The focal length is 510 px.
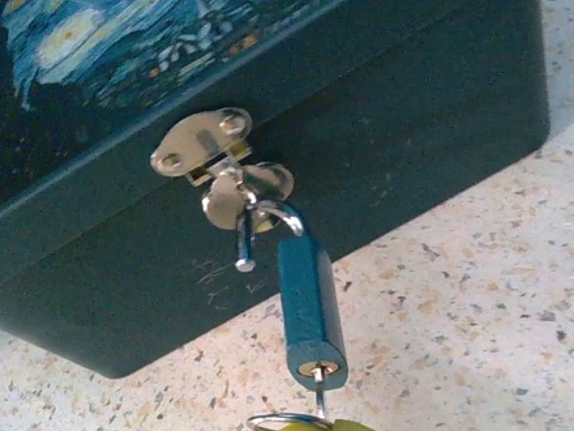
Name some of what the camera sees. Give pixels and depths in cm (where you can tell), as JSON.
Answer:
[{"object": "small key ring", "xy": [286, 418]}, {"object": "case", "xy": [60, 59], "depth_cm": 14.3}, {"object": "padlock", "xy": [309, 307], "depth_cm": 9.4}, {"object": "metal hasp", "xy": [208, 150], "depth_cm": 11.1}]

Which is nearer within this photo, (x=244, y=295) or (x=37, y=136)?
(x=37, y=136)

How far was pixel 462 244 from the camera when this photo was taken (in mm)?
142

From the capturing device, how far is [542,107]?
137 mm

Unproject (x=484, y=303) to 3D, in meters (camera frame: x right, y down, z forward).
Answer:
(0.052, 0.023, 0.129)

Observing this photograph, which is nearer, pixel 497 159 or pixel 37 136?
pixel 37 136

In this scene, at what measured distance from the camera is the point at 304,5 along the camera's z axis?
10.4cm

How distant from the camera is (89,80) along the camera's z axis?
12.9 centimetres

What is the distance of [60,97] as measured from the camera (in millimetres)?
131

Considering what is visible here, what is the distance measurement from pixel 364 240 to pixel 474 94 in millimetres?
52

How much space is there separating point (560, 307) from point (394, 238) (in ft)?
0.167

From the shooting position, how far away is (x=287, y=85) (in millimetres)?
109

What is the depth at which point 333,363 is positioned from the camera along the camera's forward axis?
9.4 centimetres

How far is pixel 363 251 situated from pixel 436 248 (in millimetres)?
23

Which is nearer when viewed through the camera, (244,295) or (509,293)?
(509,293)

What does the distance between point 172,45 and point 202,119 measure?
0.078 ft

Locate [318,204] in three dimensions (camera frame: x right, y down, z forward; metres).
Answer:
(0.009, -0.003, 0.139)

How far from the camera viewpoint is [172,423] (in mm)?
152
